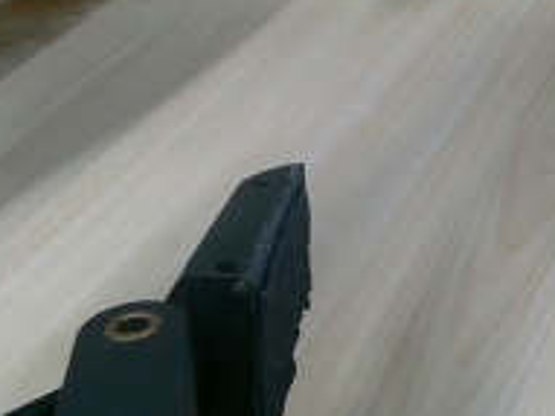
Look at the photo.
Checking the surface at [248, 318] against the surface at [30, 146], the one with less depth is the surface at [248, 318].
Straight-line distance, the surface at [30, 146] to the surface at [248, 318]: 16.9 centimetres.
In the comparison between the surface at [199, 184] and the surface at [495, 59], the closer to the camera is the surface at [199, 184].
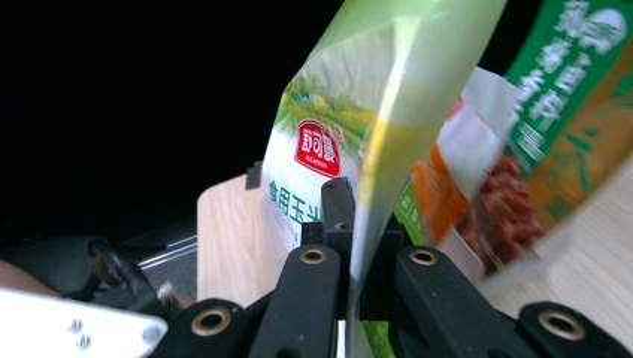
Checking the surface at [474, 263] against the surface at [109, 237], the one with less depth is the surface at [474, 263].
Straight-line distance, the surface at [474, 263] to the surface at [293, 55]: 76.0 centimetres.
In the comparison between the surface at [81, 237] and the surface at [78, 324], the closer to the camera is the surface at [78, 324].
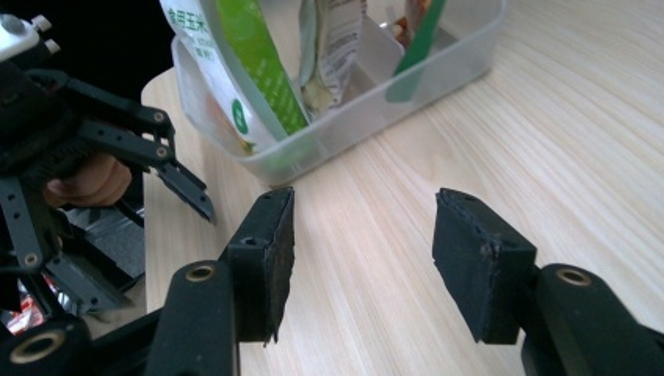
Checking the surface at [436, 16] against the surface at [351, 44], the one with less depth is the surface at [436, 16].
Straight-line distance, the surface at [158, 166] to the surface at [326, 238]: 11.8 centimetres.
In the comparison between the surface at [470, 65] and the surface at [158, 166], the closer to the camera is the surface at [158, 166].
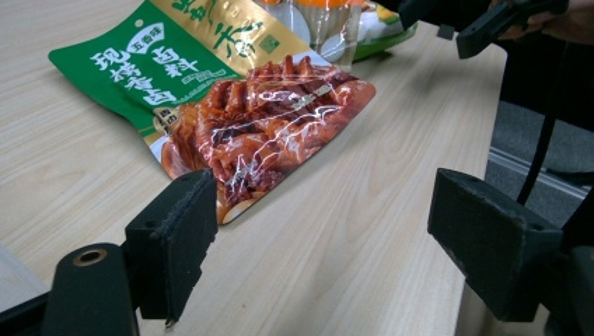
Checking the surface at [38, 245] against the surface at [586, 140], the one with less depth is the surface at [38, 245].
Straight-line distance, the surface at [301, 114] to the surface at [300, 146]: 2.7 centimetres.
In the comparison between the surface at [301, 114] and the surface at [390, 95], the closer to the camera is the surface at [301, 114].
